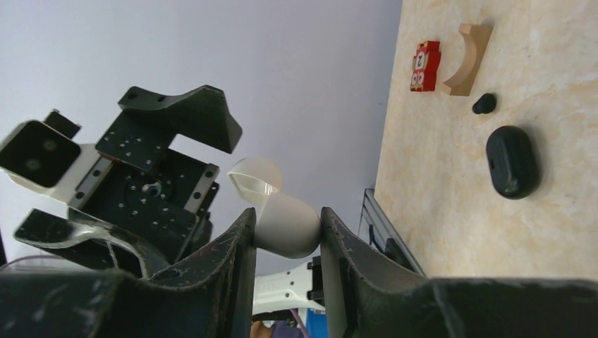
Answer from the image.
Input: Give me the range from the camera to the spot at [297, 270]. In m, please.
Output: 0.490 m.
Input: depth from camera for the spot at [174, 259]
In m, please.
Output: It's roughly 0.212 m from the lens.
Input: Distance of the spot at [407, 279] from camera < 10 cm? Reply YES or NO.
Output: YES
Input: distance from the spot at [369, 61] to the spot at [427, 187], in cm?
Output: Somewhere around 34.7 cm.
